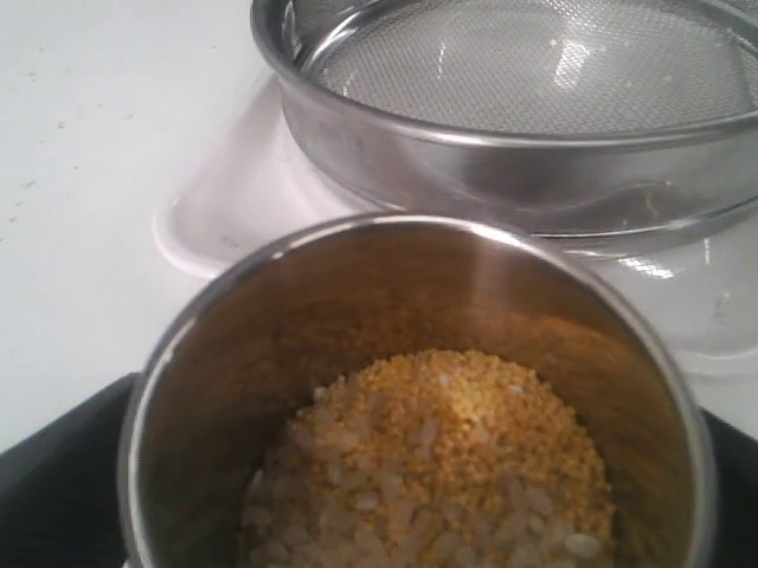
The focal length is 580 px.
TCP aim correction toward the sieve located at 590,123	0.082 m right; 0.041 m up.
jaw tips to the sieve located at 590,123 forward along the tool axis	0.132 m.
